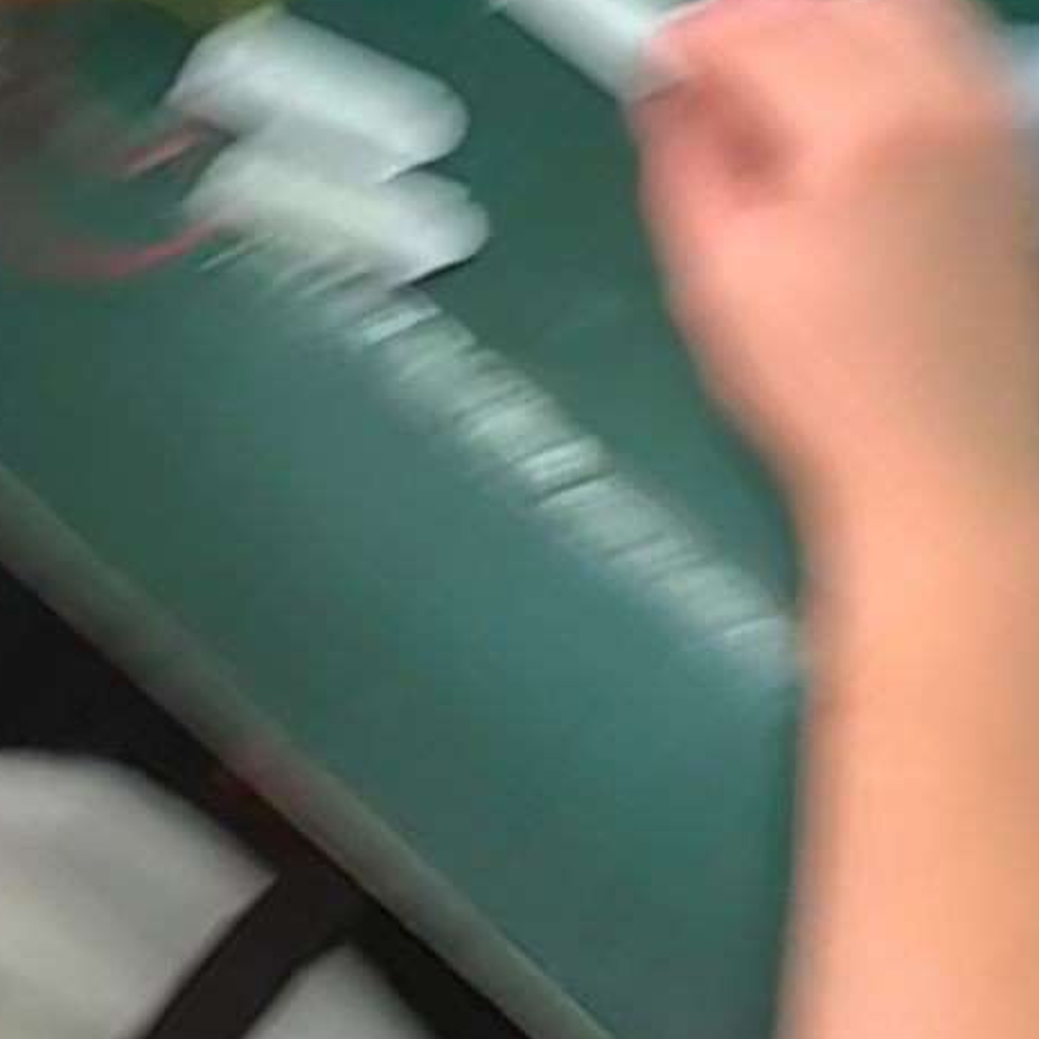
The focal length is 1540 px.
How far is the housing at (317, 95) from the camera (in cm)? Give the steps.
Endpoints: (188, 54), (462, 141)
Actual size: about 7.2 cm
Size in pixels = sqrt((462 - 188)^2 + (141 - 54)^2) = 287 px
Distance from the camera = focal length * actual size / size in pixels = 1540 * 7.2 / 287 = 38.6 cm
